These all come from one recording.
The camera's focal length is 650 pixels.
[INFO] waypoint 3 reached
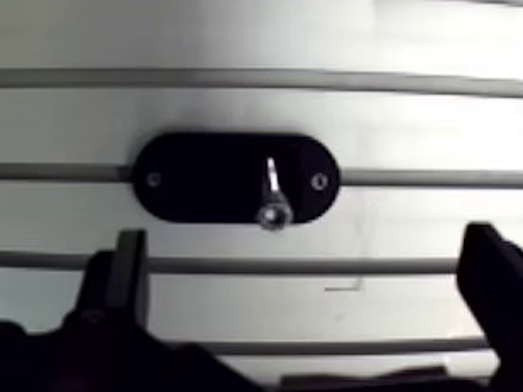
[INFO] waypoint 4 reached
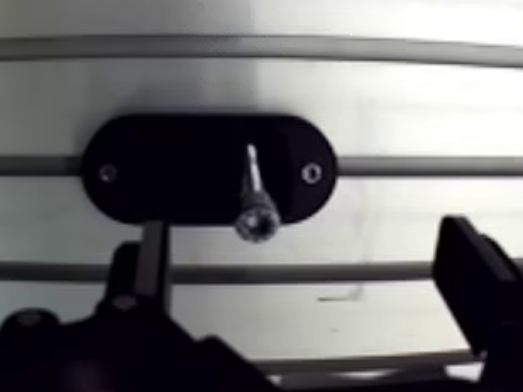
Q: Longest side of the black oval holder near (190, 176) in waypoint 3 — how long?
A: 107 mm.
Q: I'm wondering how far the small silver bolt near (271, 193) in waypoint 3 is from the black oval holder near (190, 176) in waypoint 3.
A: 49 mm
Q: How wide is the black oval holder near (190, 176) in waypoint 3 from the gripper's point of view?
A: Best guess: 45 mm.
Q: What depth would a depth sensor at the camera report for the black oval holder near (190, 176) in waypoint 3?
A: It's roughly 321 mm from the lens.
